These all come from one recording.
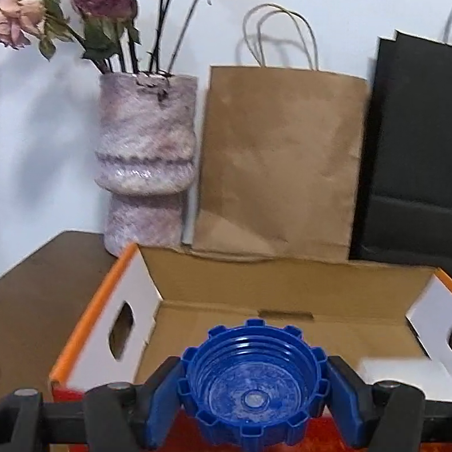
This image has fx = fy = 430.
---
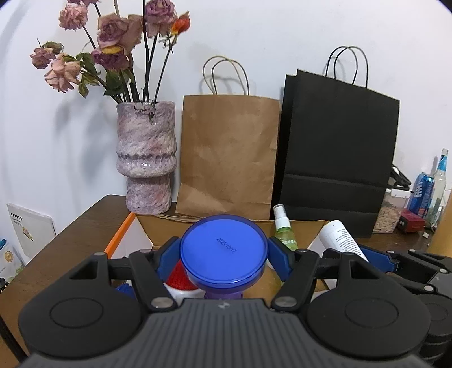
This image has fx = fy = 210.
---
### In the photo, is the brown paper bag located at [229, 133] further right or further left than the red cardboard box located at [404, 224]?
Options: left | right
left

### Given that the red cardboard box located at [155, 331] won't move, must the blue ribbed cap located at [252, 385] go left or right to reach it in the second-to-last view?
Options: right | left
left

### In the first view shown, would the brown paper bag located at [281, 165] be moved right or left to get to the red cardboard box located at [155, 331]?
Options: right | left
left

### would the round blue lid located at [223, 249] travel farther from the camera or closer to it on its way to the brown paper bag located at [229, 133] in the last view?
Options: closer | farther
farther

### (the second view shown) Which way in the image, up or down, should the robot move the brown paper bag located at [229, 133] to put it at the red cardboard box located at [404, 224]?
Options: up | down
down

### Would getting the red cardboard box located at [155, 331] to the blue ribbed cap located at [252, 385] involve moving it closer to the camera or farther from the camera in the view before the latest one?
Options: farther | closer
closer

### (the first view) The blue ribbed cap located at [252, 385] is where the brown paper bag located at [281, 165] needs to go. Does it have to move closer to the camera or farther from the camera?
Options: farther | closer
closer

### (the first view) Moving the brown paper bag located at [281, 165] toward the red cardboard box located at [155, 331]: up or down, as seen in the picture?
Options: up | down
down

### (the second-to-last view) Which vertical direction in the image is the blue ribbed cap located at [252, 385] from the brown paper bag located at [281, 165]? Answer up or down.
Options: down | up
down

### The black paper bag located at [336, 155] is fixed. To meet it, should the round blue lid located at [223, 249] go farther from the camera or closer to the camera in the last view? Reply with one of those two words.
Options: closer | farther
farther

